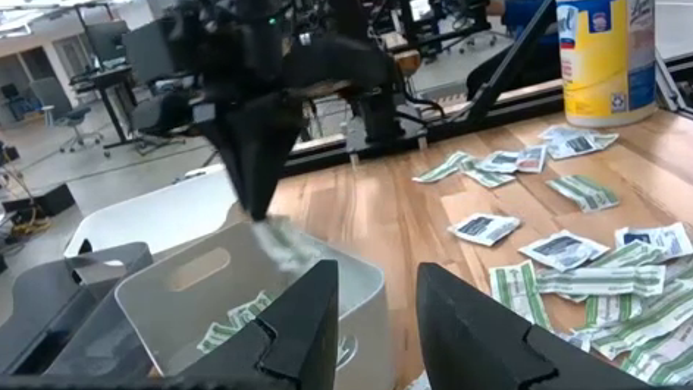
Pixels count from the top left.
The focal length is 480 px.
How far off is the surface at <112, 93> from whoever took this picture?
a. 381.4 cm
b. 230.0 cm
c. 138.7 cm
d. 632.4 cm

a. 381.4 cm

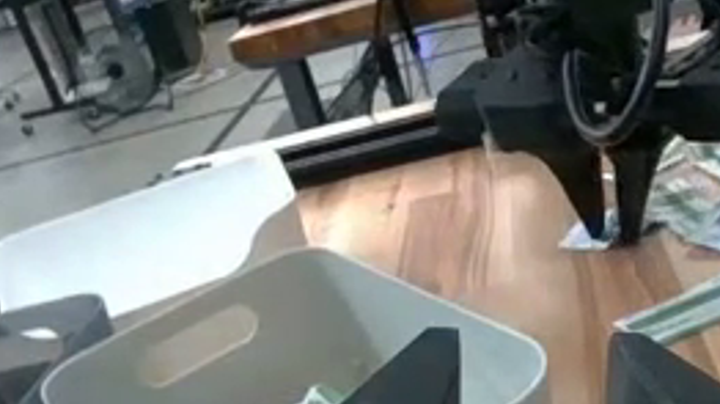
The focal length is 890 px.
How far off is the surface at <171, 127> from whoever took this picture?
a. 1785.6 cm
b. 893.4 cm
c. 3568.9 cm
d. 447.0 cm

d. 447.0 cm

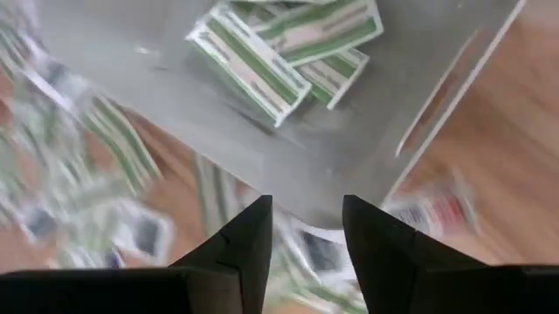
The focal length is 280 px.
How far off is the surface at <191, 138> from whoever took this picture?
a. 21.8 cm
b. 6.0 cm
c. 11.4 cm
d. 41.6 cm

a. 21.8 cm

